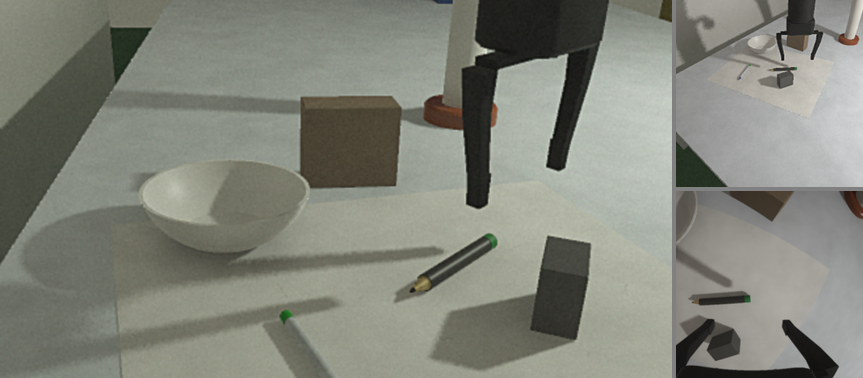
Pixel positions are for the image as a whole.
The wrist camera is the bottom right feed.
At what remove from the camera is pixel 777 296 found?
0.227 metres

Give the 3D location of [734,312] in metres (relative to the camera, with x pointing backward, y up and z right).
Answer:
(-0.219, -0.050, -0.062)

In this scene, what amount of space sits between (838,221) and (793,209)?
105 mm

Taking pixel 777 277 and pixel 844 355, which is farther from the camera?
pixel 844 355

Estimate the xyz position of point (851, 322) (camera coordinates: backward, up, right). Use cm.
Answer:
(-27.7, -9.5, 21.7)

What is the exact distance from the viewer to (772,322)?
23.5 cm

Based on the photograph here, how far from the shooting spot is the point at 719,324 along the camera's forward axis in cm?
21.9

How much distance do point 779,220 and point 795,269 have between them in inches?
3.55

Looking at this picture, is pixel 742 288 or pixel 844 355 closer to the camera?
pixel 742 288

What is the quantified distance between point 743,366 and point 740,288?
187mm

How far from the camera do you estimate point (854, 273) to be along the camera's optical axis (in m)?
0.250

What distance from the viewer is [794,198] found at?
20.0 cm

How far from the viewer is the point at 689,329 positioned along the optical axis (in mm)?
211

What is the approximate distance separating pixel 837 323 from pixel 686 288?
333 millimetres

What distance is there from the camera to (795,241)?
215 millimetres

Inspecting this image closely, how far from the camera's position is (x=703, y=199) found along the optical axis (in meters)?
0.172
